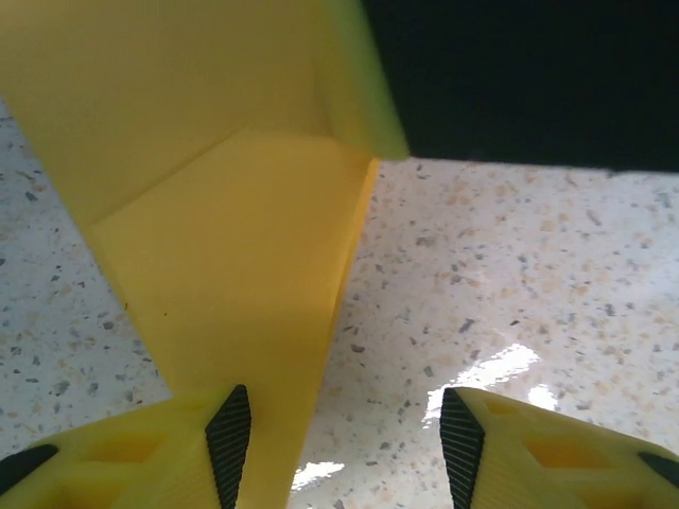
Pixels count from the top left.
Where along the depth axis is the spot at pixel (x=553, y=189), counting from the camera?
A) 18.5cm B) 13.0cm
B
Estimate how far from the lens the spot at pixel (x=347, y=493) is.
A) 12.0cm B) 24.2cm C) 98.0cm D) 48.7cm
A
How big is the depth gap between the spot at pixel (x=656, y=229) and the spot at pixel (x=96, y=102)?
A) 7.8cm B) 1.2cm C) 2.2cm D) 4.2cm
C
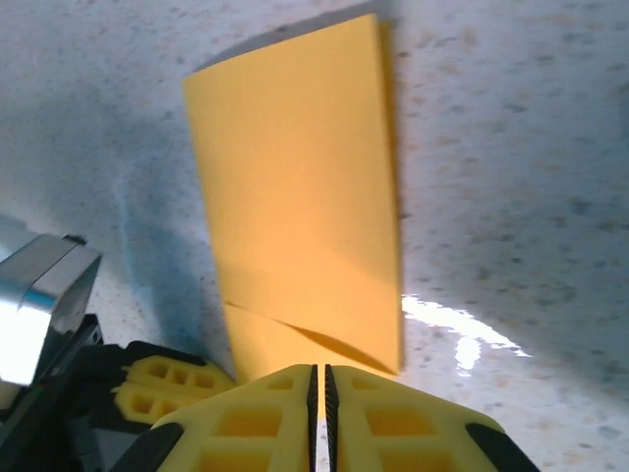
Where along the depth axis is the spot at pixel (x=328, y=143), counting from the camera?
A) 12.0cm B) 5.9cm C) 2.9cm D) 24.5cm
A
Estimate how far from the lens the spot at pixel (x=432, y=302) is.
A) 11.1cm B) 20.2cm C) 6.1cm D) 36.9cm
A
How big is the depth gap between the spot at pixel (x=154, y=211) and the spot at pixel (x=271, y=215)?
A) 6.7cm B) 10.4cm
A
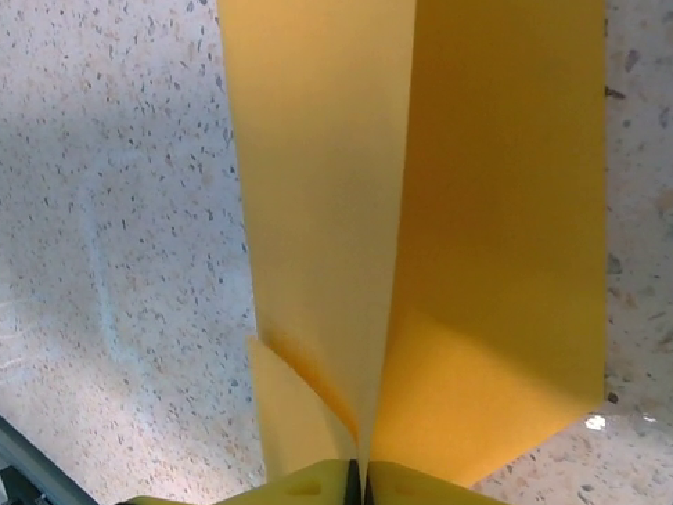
Where along the depth axis is the spot at pixel (x=479, y=31), counting from the camera?
A) 29.8cm B) 20.0cm C) 13.5cm D) 9.1cm
D
Estimate how far from the lens the spot at pixel (x=640, y=79) is.
A) 19.1cm B) 12.7cm C) 8.4cm D) 28.8cm
C
How big is the depth gap between the spot at pixel (x=148, y=89) and the spot at pixel (x=297, y=341)?
2.8cm
